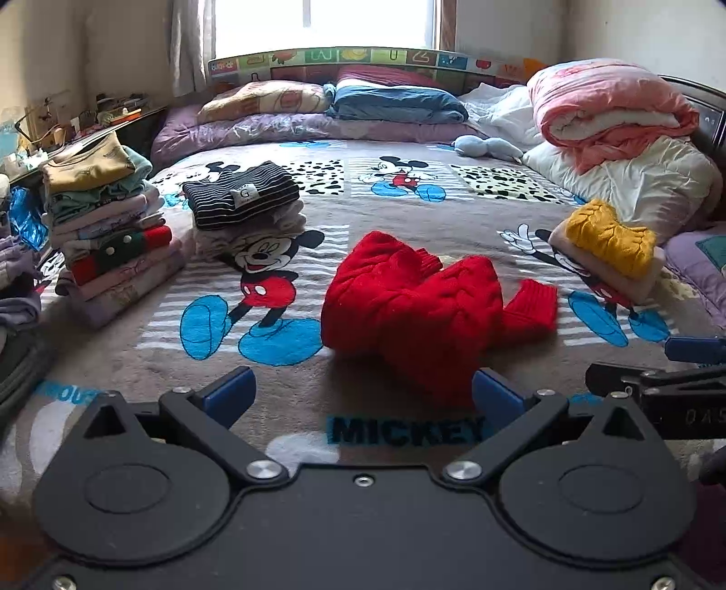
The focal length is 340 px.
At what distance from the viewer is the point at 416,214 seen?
71.8 centimetres

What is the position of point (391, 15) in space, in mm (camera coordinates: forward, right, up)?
(1411, 146, 1535)

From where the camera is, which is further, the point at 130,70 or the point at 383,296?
the point at 130,70

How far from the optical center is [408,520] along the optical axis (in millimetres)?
49

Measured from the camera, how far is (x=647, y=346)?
402mm

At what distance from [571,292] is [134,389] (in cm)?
68.1

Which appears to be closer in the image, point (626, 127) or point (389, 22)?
point (626, 127)

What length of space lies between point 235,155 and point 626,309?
1.270 meters

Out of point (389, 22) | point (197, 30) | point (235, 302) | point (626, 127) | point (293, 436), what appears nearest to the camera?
point (293, 436)

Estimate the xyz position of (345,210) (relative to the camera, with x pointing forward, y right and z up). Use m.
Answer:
(0.721, -0.041, 0.176)

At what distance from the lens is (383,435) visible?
32.6 cm

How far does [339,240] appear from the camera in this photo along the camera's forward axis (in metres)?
0.622

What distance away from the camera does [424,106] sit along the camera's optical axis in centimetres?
126.6

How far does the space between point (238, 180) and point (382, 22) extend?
154.4 centimetres

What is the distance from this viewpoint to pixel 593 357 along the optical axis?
0.396 m

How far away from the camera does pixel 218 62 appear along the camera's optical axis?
1378 millimetres

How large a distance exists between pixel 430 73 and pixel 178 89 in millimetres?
1363

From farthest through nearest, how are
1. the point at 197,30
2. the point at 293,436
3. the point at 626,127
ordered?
the point at 197,30 → the point at 626,127 → the point at 293,436

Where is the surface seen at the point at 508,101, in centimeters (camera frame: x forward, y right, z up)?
(128.3, 66.5, 88.1)

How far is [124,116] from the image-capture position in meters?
1.206

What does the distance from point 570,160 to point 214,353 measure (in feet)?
3.654

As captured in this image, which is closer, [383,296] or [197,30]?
[383,296]

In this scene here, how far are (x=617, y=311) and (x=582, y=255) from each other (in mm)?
145
